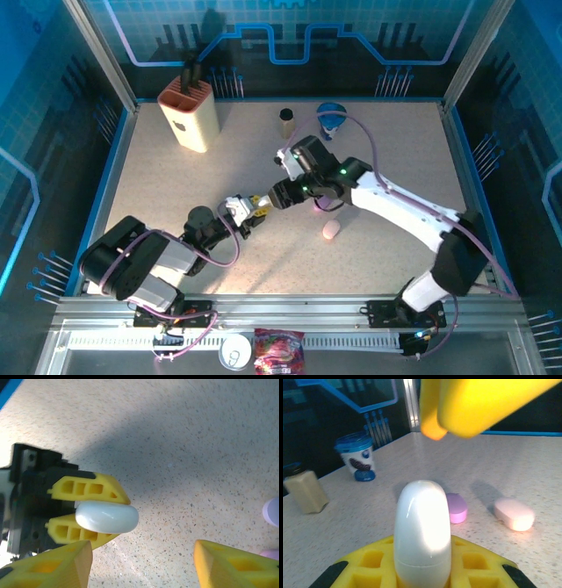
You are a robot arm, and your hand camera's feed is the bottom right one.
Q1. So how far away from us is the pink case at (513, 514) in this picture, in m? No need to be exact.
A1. about 0.24 meters

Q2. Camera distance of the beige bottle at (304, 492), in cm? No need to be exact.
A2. about 33 centimeters

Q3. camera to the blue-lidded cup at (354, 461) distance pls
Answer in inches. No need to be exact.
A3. about 16 inches

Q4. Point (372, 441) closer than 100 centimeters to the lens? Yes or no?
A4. yes

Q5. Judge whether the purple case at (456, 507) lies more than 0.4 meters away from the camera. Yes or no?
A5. no

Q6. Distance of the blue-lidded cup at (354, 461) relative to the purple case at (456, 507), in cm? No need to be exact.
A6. about 28 centimeters

